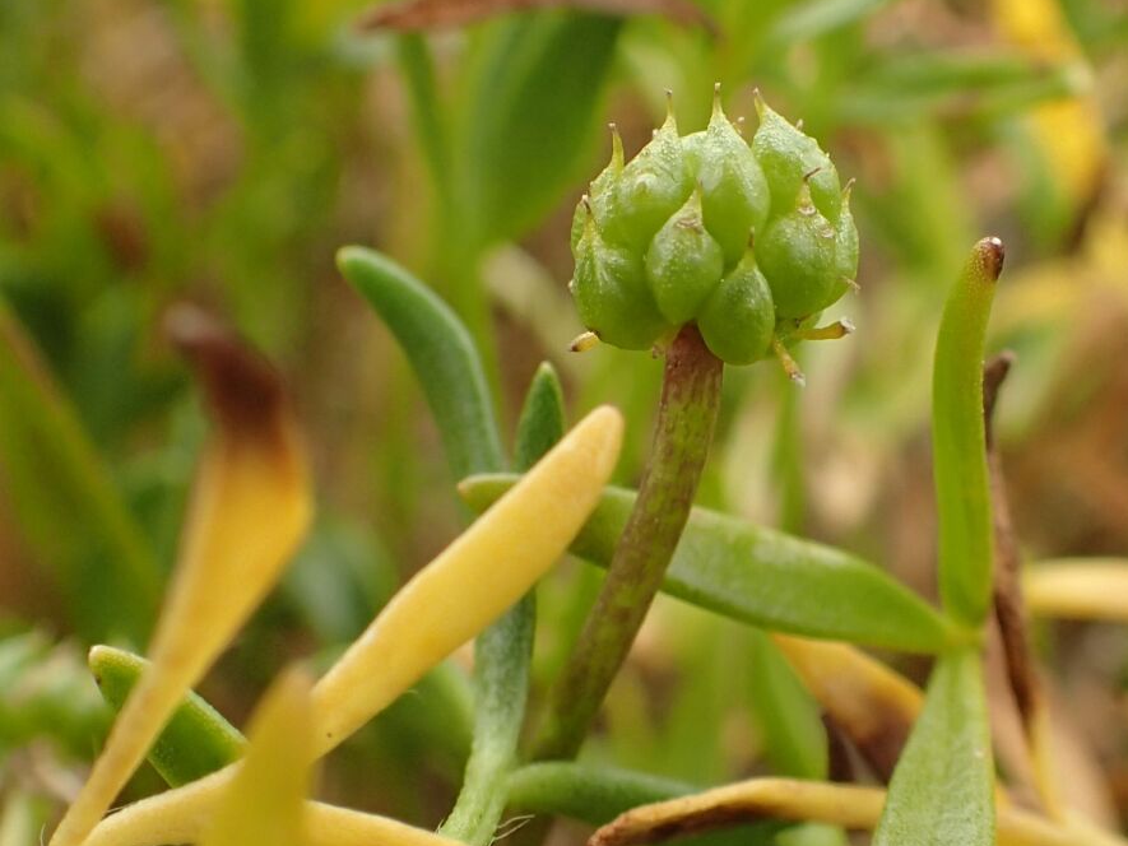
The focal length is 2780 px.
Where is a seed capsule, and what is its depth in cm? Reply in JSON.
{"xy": [716, 238], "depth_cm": 7.3}
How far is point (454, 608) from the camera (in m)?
0.072
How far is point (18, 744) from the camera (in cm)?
9.4
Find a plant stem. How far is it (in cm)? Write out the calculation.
Location: (640, 542)
Opposite edges: (562, 757), (710, 353)
Span in pixels = √((710 - 562)² + (757 - 353)²) = 430 px
Real span ≈ 1.2 cm
Depth = focal length · real span / span in pixels = 2780 · 1.2 / 430 = 7.8 cm
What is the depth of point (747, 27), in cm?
11.2
